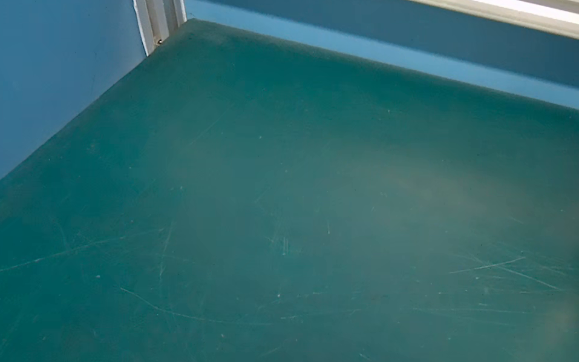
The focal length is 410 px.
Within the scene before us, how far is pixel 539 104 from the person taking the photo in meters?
0.363

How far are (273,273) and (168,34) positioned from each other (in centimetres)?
27.3

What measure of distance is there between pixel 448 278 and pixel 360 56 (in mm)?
246

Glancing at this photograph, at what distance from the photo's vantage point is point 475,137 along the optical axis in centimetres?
32.3

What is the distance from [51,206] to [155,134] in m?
0.083

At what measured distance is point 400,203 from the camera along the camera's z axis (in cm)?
26.3

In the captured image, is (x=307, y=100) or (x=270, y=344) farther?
(x=307, y=100)

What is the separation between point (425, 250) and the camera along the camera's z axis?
232mm

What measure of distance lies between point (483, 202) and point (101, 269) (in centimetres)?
23.4

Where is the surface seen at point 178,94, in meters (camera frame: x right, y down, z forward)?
(-0.083, -0.057, 0.352)

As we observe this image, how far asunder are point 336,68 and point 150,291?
0.257 meters

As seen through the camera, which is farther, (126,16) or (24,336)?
(126,16)

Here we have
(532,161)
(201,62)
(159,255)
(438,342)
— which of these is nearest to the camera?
(438,342)

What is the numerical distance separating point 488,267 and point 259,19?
0.306 meters

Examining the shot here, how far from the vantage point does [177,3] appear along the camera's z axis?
0.422 metres

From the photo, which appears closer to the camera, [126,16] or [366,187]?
[366,187]

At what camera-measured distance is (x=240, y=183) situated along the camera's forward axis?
0.274 m

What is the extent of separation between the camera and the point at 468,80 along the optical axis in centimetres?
37.9

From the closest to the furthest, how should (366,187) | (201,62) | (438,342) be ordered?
(438,342)
(366,187)
(201,62)

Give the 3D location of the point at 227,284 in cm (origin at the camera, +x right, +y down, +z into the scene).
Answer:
(-3.2, 5.2, 21.4)

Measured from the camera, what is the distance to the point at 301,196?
0.266 meters

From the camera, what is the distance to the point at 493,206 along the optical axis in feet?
0.860

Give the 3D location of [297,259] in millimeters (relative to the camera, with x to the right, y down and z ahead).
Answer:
(5, 42, 227)
